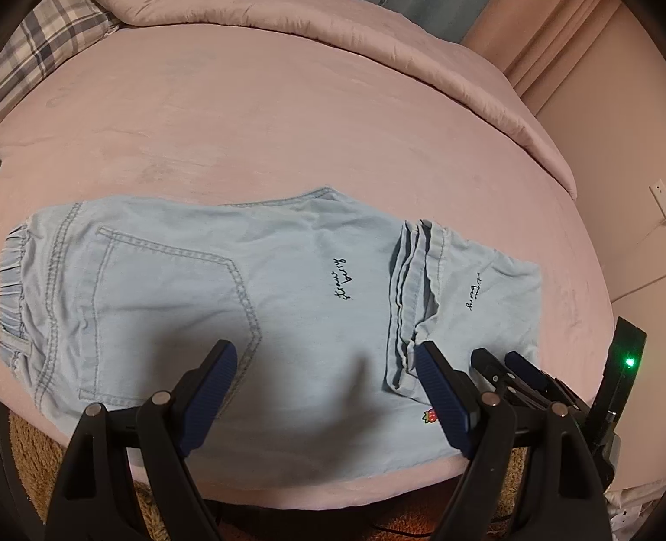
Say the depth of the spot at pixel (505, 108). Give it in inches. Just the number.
20.1
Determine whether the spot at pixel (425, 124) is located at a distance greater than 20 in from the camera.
No
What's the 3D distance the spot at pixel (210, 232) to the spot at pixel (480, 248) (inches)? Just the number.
9.4
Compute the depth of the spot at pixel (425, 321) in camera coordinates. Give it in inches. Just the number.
7.4
